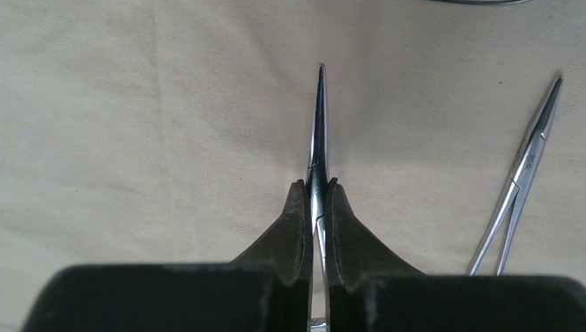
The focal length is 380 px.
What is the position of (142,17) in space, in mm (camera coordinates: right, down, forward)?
(-56, -55, 143)

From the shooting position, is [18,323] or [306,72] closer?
[306,72]

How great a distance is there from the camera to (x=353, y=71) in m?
0.139

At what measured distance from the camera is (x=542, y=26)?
0.392ft

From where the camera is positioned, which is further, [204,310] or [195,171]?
[195,171]

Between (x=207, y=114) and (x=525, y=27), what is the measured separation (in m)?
0.123

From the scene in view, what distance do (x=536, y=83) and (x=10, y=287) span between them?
29.9 centimetres

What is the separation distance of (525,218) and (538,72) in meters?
0.066

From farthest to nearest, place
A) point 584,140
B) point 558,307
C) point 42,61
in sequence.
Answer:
point 42,61 → point 584,140 → point 558,307

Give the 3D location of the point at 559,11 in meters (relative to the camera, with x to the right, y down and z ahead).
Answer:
(0.088, -0.051, 0.116)

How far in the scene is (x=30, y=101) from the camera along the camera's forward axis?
0.565 ft

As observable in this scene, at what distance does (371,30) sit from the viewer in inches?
5.14

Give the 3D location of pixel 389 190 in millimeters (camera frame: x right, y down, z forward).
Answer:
(42, 11, 162)

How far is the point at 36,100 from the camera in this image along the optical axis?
17.1cm

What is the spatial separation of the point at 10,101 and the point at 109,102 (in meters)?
0.047

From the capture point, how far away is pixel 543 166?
0.473 ft

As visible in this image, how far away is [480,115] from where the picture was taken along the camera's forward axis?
0.455ft

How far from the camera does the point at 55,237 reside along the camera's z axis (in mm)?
214

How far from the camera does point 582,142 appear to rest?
0.448 feet

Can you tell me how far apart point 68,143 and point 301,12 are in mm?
123

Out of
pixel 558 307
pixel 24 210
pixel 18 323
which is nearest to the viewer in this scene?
pixel 558 307

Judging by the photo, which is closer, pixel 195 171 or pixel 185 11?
pixel 185 11

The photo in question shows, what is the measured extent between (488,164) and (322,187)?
2.71 inches
